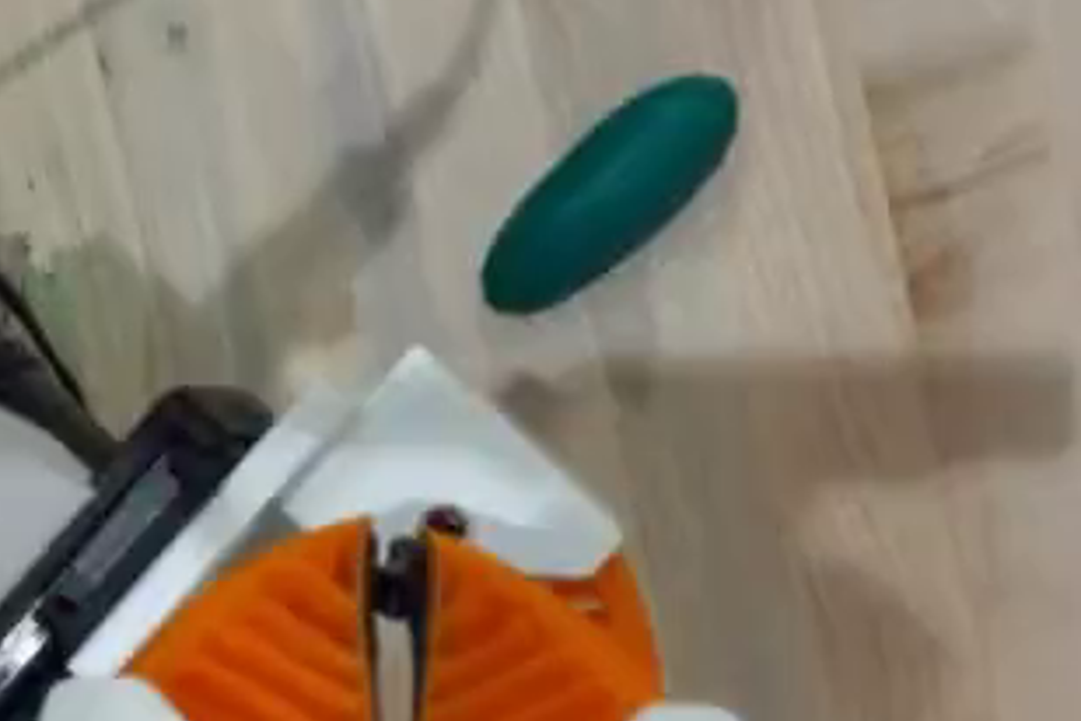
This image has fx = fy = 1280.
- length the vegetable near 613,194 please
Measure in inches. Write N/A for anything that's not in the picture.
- 3.6 in
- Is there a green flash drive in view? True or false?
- false
